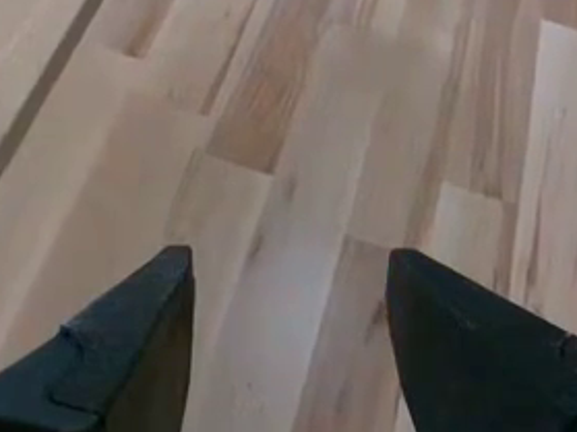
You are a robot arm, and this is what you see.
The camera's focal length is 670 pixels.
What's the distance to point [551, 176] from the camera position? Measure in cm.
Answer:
Maybe 38.4 centimeters.
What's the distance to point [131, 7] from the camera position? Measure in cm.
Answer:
Maybe 38.3 centimeters.
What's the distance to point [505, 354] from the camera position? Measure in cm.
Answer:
Maybe 7.4 centimeters.
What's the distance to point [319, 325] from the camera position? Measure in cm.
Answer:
Maybe 32.5 centimeters.
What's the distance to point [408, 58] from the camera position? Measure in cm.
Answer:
Maybe 40.3 centimeters.
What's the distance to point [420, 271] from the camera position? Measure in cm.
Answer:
Maybe 9.8 centimeters.
